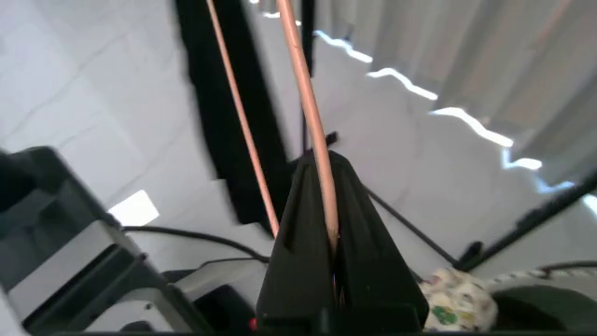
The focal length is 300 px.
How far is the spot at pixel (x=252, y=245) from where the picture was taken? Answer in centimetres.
111 cm
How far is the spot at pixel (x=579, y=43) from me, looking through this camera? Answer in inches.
37 in
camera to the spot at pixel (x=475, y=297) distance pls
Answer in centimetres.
55 cm
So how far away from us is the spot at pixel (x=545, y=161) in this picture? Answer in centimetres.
121 cm
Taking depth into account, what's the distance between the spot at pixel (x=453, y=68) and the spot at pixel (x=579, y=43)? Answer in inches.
16 in
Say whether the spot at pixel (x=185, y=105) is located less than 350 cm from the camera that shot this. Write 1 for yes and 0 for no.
1
